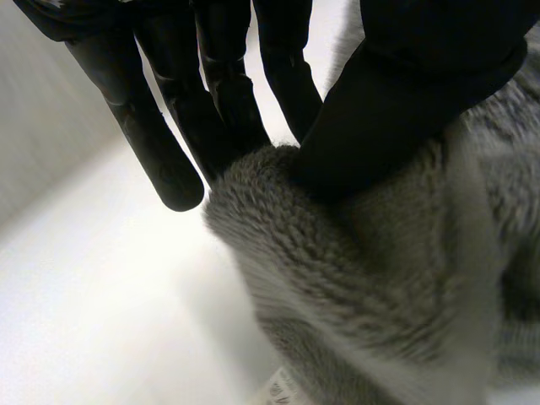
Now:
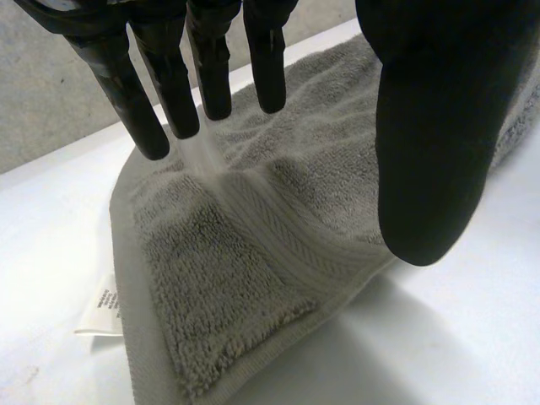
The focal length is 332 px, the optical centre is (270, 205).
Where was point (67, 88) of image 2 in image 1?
[35, 138]
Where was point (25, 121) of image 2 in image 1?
[3, 178]
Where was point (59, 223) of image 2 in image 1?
[89, 270]
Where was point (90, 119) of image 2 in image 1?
[63, 161]
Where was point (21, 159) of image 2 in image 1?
[8, 214]
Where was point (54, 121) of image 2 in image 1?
[30, 172]
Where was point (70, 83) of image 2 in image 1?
[36, 133]
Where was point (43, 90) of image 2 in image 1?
[12, 146]
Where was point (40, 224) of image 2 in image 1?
[72, 275]
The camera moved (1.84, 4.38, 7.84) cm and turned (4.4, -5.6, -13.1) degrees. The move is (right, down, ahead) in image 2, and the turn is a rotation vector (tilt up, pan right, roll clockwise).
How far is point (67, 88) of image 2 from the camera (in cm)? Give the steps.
In image 1: (35, 138)
Lens distortion: small
Corrected for the turn = (35, 138) rotated by (-4.4, 5.6, 13.1) degrees = (100, 123)
Disparity in y = 123 - 88 = 35 px
Pixels from centre = 123 - 205 = -82 px
Depth = (focal length * move down - pixels from centre * move ahead) / disparity = (332 * 4.38 - (-82) * 7.84) / 35 = (1454.16 - (-642.88)) / 35 = 2097.04 / 35 = 59.9 cm
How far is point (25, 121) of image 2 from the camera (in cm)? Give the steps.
In image 1: (3, 178)
Lens distortion: small
Corrected for the turn = (3, 178) rotated by (-4.4, 5.6, 13.1) degrees = (64, 153)
Disparity in x = 64 - 25 = 39 px
Pixels from centre = 64 - 270 = -206 px
Depth = (focal length * move right - pixels from centre * move ahead) / disparity = (332 * 1.84 - (-206) * 7.84) / 39 = (610.88 - (-1615.04)) / 39 = 2225.92 / 39 = 57.1 cm
